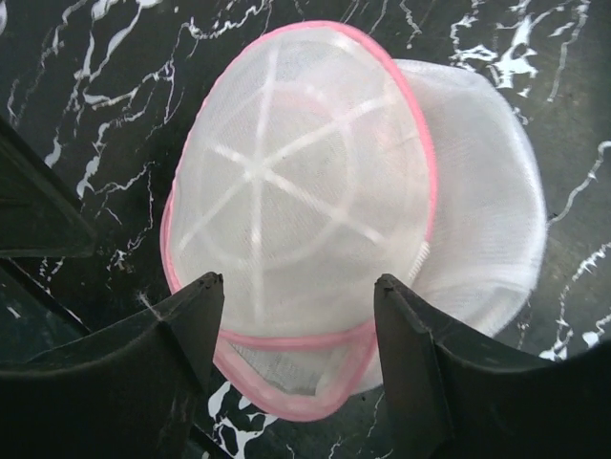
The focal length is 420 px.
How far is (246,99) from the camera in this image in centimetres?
20.9

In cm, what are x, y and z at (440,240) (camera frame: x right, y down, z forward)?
(6.6, 0.5, 20.0)

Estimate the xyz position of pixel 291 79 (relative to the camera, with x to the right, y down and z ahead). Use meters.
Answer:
(-0.007, -0.072, 0.200)

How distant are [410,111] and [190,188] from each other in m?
0.118

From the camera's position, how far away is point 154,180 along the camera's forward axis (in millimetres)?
270

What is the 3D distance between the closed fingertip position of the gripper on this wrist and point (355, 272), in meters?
0.045

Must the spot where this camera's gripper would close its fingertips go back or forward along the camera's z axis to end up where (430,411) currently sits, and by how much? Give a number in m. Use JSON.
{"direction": "back", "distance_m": 0.073}

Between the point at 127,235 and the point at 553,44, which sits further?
the point at 127,235

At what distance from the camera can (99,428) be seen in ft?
0.208

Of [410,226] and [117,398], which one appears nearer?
[117,398]

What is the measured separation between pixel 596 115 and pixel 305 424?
22.9 cm

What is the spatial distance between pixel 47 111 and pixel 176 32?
110 mm

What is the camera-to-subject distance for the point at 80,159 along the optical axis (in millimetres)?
286

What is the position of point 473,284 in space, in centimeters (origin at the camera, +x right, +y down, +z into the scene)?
(7.6, 2.5, 18.5)

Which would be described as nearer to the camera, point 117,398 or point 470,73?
point 117,398

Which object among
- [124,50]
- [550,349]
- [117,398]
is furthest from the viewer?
[124,50]

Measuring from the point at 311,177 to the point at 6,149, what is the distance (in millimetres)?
122

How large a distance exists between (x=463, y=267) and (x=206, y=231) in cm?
12.4

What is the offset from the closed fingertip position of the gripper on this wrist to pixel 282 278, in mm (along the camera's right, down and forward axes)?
(-7, 3, 38)

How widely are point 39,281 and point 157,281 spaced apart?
0.093m

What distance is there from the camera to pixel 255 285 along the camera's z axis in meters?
0.188

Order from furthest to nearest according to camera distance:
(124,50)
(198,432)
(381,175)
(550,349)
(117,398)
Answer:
(124,50), (198,432), (550,349), (381,175), (117,398)

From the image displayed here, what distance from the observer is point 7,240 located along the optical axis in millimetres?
176

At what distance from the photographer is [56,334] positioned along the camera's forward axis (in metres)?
0.288

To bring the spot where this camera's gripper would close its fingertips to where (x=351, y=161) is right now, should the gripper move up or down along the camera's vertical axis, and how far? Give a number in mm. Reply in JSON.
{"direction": "up", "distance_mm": 49}

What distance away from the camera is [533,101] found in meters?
0.214

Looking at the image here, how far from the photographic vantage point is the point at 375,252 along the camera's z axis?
18.5cm
